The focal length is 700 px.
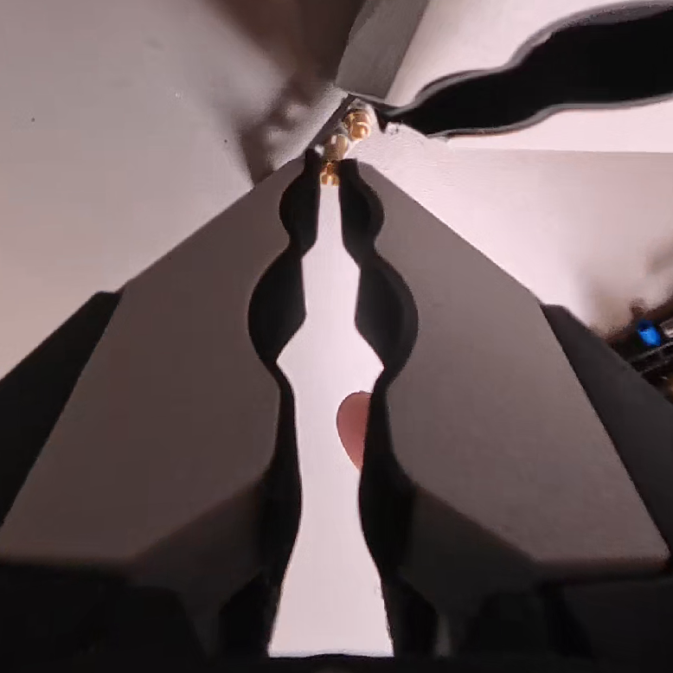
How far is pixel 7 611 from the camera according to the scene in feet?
0.210

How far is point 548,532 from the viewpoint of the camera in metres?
0.070

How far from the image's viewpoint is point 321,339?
0.695 feet

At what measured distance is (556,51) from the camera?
113mm

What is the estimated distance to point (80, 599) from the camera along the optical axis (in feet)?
0.214

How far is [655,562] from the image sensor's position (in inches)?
2.67

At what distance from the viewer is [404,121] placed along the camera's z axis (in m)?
0.135

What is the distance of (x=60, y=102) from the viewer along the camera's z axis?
148 mm

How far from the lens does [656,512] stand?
0.071 m
